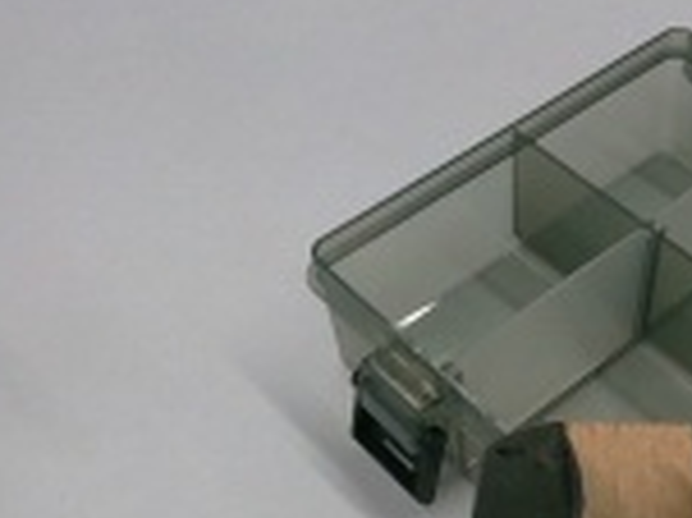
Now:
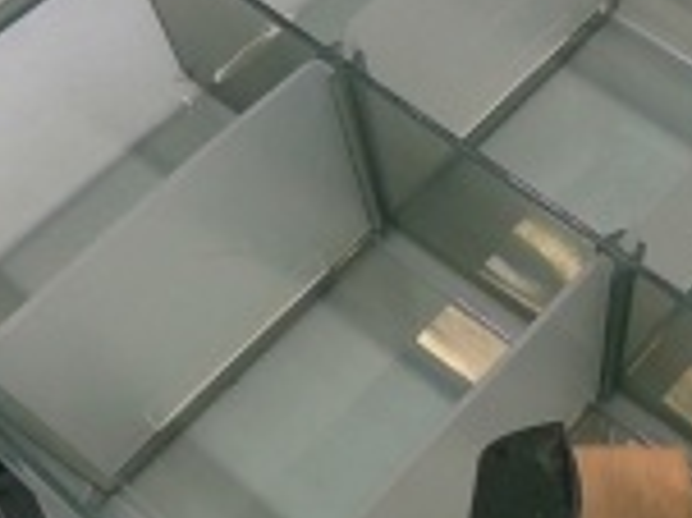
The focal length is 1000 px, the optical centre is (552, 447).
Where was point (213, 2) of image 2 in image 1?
[569, 193]
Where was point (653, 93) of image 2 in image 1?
out of view
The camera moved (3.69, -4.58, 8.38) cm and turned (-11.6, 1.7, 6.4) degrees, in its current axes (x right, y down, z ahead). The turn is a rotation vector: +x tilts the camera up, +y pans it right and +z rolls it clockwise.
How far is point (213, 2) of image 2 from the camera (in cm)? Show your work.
Same point in image 1: (569, 193)
Lens distortion: small
Without the rotation = (569, 193) rotated by (11.6, -1.7, -6.4) degrees = (497, -36)
Shift in x = 497 - 213 = 284 px
Pixels from centre = 497 - 552 = -55 px
Depth = (focal length * move right - pixels from centre * move ahead) / shift = (1000 * 3.69 - (-55) * 8.38) / 284 = (3690 - (-460.9)) / 284 = 4150.9 / 284 = 14.6 cm
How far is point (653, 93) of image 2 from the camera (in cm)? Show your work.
Same point in image 1: out of view, so can't triangulate
Depth ≈ 18.1 cm
